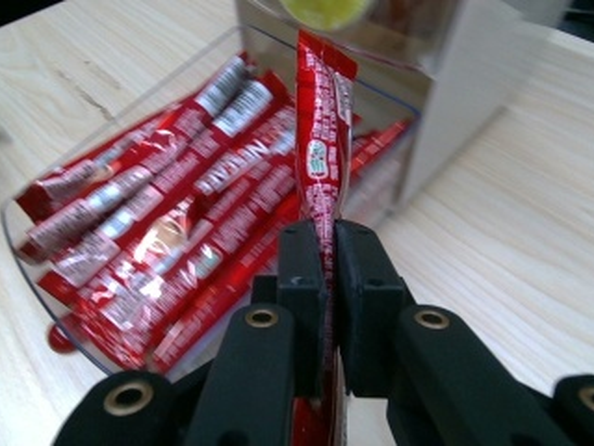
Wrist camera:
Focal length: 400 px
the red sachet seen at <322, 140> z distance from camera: 12.1 centimetres
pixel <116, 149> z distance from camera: 19.4 centimetres
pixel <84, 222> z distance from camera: 17.0 centimetres
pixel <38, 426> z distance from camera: 18.4 centimetres
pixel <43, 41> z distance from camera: 36.9 centimetres
